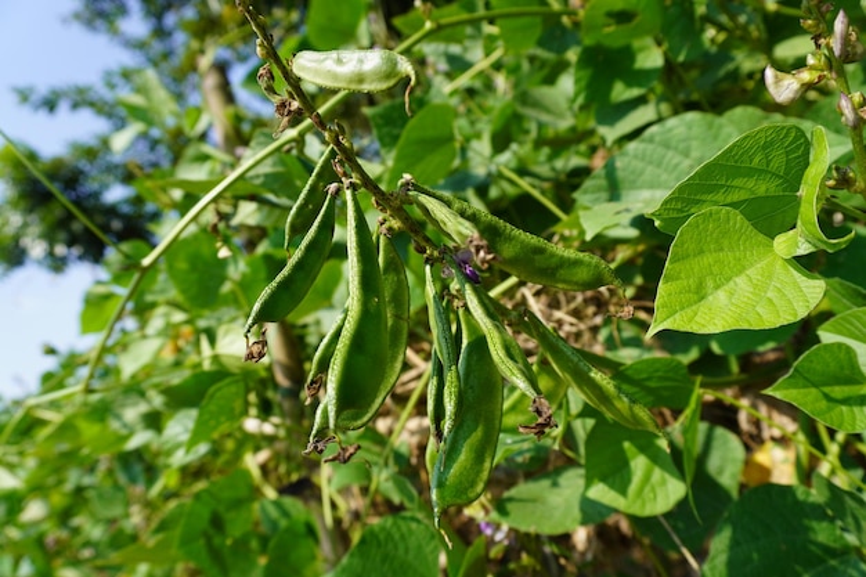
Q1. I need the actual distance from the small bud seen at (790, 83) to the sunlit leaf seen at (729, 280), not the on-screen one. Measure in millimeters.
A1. roughly 80 millimetres

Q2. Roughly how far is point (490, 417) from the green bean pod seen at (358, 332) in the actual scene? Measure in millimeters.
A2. roughly 56 millimetres

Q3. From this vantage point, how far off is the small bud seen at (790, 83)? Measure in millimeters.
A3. roughly 386 millimetres

